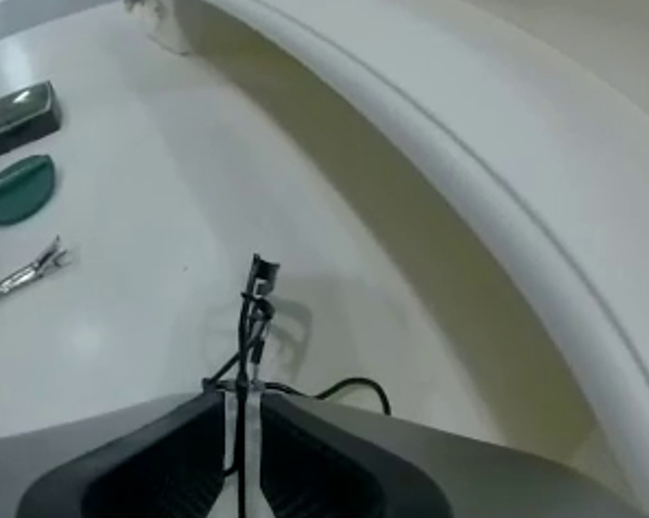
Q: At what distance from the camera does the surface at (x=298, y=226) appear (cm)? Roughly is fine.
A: 17
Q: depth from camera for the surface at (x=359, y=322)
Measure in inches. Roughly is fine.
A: 6
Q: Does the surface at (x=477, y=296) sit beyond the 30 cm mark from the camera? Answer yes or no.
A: No.
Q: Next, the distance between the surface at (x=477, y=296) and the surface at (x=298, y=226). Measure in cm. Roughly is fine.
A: 9
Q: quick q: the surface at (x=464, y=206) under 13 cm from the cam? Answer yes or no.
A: Yes.
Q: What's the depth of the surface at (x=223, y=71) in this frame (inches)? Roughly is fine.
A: 10
